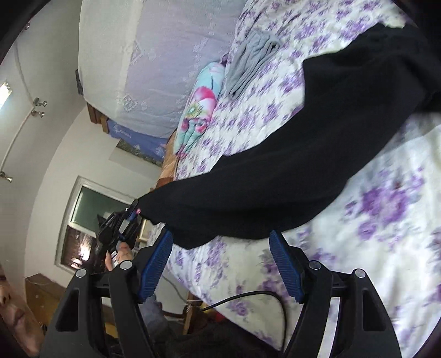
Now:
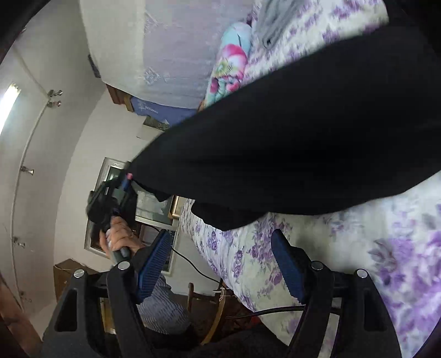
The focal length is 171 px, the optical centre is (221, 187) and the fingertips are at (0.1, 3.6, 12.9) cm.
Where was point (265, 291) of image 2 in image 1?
[214, 285]
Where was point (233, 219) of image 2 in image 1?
[199, 239]
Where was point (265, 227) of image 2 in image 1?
[215, 245]
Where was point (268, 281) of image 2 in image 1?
[216, 277]
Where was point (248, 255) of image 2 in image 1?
[204, 265]
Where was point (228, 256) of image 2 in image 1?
[191, 268]
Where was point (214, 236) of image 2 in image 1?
[181, 255]
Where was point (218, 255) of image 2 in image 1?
[184, 269]
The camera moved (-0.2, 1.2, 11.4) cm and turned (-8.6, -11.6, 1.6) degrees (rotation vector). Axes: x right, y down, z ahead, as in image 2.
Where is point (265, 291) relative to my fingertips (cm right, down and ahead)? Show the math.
Match in image 1: (214, 285)
Lens distortion: significant, but it mostly cancels in the depth
Without the rotation = (214, 285) rotated by (8.6, 11.6, -1.6) degrees = (250, 254)
Parallax in y = 254 - 291 = -37 px
Pixels from centre = 254 - 187 = 67 px
Depth = (focal length * move down - pixels from centre * move ahead) / parallax = (171 * 1.2 - 67 * 11.4) / (-37) = (205.2 - 763.8) / (-37) = -558.6 / (-37) = 15.1 cm
Right of the camera ~ 4.6 cm
Down from the camera ~ 10.9 cm
From the fingertips = (right, down, depth) - fingertips = (4.6, 10.9, 15.1) - (0.1, 3.6, 12.9) = (4.5, 7.3, 2.2) cm
Between the fingers? no
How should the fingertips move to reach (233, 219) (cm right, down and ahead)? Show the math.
Match in image 1: (199, 239)
Lens distortion: small
Without the rotation = (199, 239) rotated by (8.6, 11.6, -1.6) degrees = (235, 212)
Parallax in y = 212 - 219 = -7 px, too small to triangulate
Depth by eye ~ 28.7 cm
Right of the camera ~ 2.1 cm
Down from the camera ~ 5.5 cm
From the fingertips = (right, down, depth) - fingertips = (2.1, 5.5, 28.7) - (0.1, 3.6, 12.9) = (2.0, 1.9, 15.8) cm
Between the fingers? no
